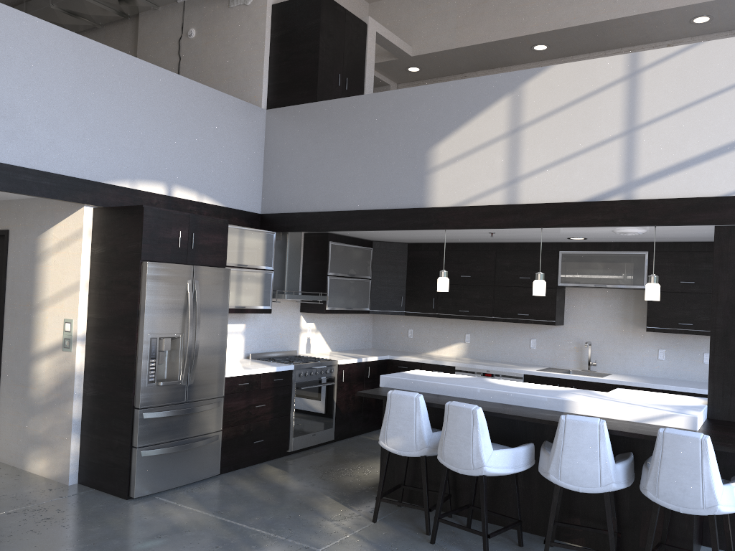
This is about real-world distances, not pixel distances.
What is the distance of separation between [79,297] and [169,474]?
1.55 m

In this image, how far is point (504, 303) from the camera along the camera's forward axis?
728 cm

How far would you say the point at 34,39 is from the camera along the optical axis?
4612 millimetres

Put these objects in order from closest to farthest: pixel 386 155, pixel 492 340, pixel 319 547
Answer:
pixel 319 547 < pixel 386 155 < pixel 492 340

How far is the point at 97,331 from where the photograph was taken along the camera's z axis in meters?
4.97

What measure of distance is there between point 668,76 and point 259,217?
3957mm

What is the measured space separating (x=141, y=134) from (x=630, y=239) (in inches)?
187

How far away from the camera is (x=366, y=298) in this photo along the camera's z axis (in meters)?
7.81

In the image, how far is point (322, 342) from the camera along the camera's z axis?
7.68 m

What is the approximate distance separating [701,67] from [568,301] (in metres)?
3.23

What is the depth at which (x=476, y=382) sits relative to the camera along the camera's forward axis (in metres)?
5.00

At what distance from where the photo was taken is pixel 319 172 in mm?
6282

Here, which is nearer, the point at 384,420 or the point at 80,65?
the point at 384,420

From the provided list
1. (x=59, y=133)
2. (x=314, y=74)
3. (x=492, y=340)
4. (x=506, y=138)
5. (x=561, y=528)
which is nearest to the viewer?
(x=561, y=528)

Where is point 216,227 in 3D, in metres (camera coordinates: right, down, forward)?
(-1.27, -0.49, 5.33)

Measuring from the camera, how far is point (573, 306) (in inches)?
282

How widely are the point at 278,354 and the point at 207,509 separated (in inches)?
95.4

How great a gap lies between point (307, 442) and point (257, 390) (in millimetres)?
974

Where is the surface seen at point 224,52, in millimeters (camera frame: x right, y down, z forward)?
(-1582, -2571, 7031)

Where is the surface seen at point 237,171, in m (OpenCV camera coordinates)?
(-1.30, -1.14, 6.37)

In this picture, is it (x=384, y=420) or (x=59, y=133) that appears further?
(x=59, y=133)

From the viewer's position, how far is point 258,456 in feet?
19.0

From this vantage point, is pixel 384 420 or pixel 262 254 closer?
pixel 384 420
